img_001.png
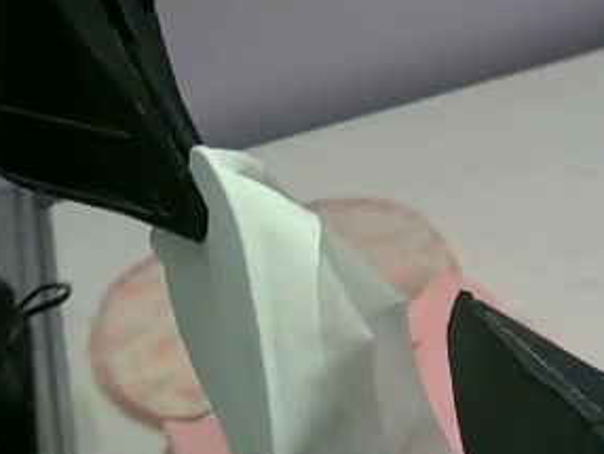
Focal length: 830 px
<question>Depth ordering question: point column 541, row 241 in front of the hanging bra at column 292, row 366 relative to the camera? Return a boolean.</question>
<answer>false</answer>
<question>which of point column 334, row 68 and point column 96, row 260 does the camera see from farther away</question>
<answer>point column 334, row 68</answer>
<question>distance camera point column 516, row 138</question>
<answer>82.5 cm</answer>
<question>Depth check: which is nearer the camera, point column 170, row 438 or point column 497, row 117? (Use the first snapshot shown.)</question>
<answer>point column 170, row 438</answer>
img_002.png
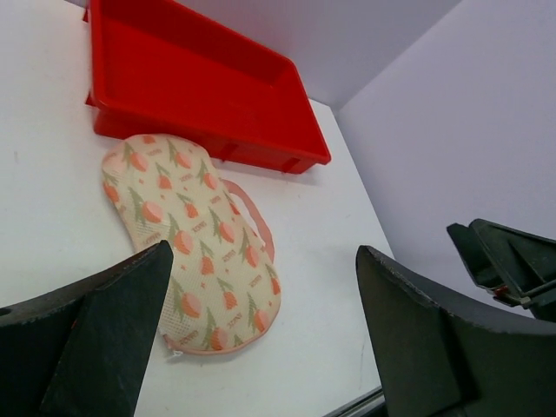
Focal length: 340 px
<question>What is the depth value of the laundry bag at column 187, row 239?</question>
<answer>40.2 cm</answer>
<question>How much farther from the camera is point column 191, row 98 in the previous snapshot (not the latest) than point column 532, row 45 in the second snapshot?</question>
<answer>21.0 cm</answer>
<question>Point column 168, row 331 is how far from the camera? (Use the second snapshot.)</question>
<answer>36.2 cm</answer>
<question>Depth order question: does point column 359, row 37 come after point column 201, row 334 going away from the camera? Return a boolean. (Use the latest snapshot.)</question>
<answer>true</answer>
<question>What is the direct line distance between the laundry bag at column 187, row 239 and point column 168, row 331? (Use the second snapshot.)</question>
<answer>10.4 cm</answer>
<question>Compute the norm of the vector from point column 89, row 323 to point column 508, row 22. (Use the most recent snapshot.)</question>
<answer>88.6 cm</answer>
